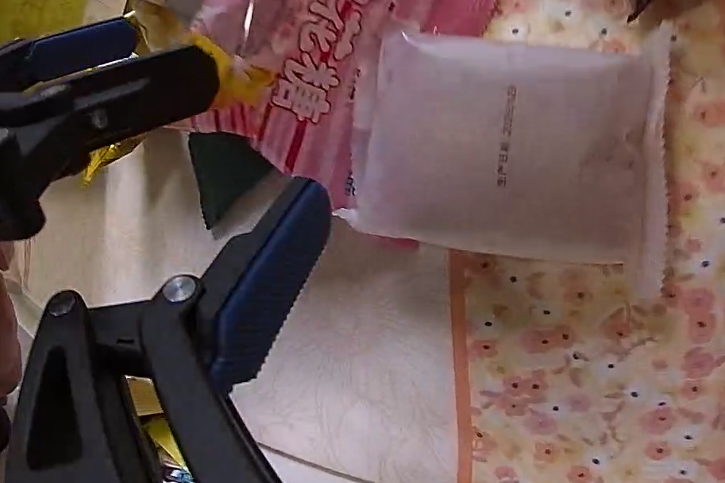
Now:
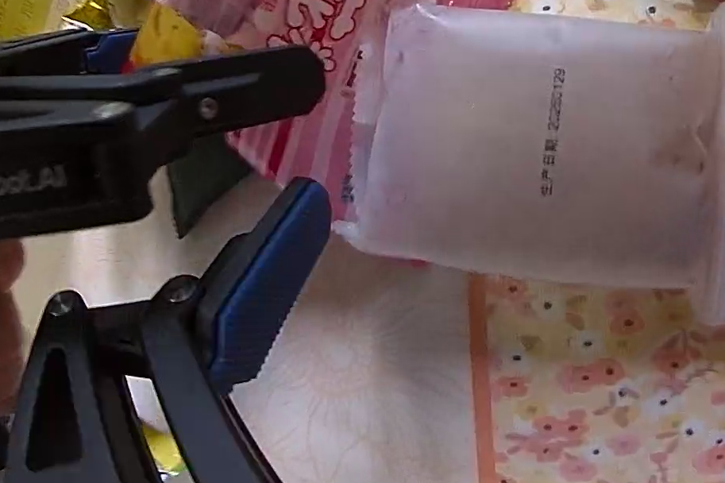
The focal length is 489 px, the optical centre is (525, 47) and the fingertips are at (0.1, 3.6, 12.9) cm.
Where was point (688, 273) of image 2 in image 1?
[623, 253]
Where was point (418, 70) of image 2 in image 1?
[404, 86]
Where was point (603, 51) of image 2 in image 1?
[549, 71]
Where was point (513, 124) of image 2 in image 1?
[477, 130]
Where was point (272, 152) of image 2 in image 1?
[289, 153]
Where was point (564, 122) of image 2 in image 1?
[515, 129]
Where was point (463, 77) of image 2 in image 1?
[439, 92]
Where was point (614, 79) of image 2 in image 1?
[557, 93]
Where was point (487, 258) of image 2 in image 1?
[463, 239]
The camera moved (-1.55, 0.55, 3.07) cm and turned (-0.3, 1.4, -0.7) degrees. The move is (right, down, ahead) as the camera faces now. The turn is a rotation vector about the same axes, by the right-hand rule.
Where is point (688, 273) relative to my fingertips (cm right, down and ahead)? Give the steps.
In image 1: (623, 253)
Lens distortion: too large to triangulate
Depth ≈ 11.3 cm
Right of the camera ≈ 4.3 cm
Down from the camera ≈ 5.9 cm
Offset = (right, down, depth) - fingertips = (4.3, 5.9, 11.3) - (0.1, 3.6, 12.9) = (4.2, 2.3, -1.6) cm
Is that point where the fingertips would close? maybe
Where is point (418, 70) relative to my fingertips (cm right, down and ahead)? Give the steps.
In image 1: (404, 86)
Lens distortion: small
Corrected for the turn = (404, 86) rotated by (0.3, -1.4, 0.7) degrees = (391, 82)
Shift in x = 391 - 418 = -27 px
Pixels from centre = 391 - 525 = -134 px
Depth = (focal length × move right - pixels from centre × move ahead) / shift = (489 × (-1.55) - (-134) × 3.07) / (-27) = (-757.95 - (-411.38)) / (-27) = -346.57 / (-27) = 12.8 cm
Right of the camera = (x - centre x) × depth / focal length = (418 - 525) × 12.8 / 489 = -2.8 cm
Down from the camera = (y - centre y) × depth / focal length = (70 - 47) × 12.8 / 489 = 0.6 cm
Offset = (right, down, depth) - fingertips = (-2.8, 0.6, 12.8) - (0.1, 3.6, 12.9) = (-2.9, -3.0, -0.1) cm
Is that point where the fingertips would close? no
